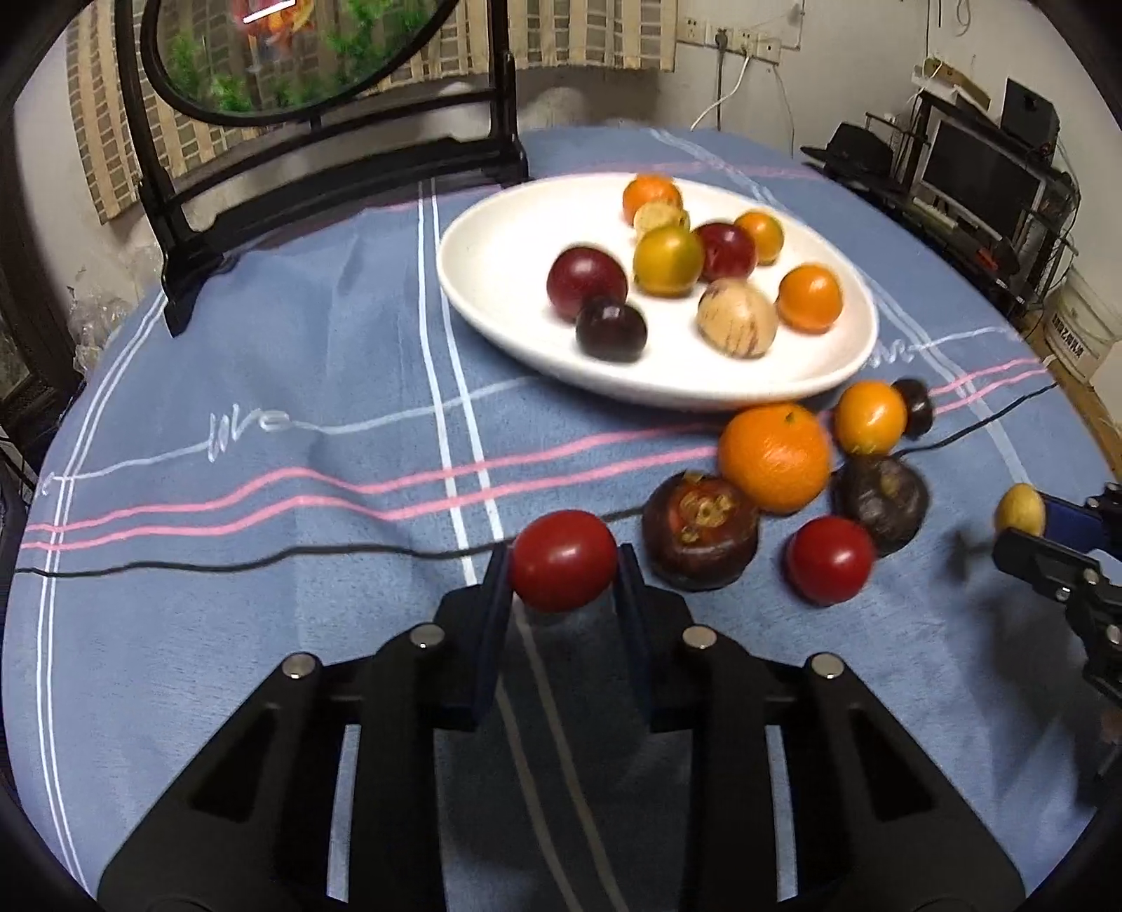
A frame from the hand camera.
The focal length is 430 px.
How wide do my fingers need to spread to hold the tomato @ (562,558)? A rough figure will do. 1 inch
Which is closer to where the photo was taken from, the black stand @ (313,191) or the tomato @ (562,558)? Pretty sure it's the tomato.
